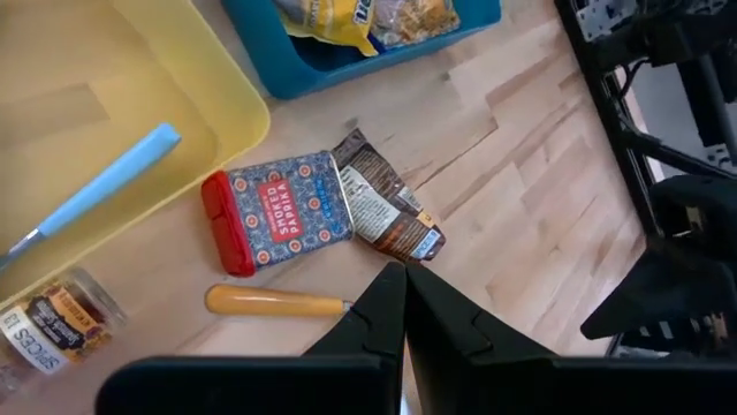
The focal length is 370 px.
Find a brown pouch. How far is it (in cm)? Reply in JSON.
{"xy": [395, 225], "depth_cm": 31.0}
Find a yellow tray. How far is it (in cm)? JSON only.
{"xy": [119, 65], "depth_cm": 23.1}
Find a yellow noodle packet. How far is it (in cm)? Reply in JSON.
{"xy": [334, 21], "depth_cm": 27.8}
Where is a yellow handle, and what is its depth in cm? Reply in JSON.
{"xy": [232, 300], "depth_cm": 24.5}
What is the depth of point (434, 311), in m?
0.074
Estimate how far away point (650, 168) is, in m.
0.671
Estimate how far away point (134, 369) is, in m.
0.034
